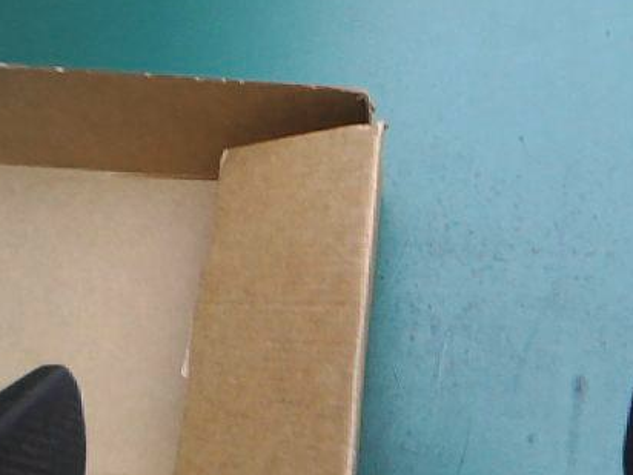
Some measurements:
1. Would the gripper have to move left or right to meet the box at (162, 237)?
Left, judging by the image.
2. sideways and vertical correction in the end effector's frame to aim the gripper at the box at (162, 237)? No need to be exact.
Shift 11 centimetres to the left and 9 centimetres down.
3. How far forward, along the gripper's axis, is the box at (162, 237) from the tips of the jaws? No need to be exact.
The box at (162, 237): 31 centimetres.
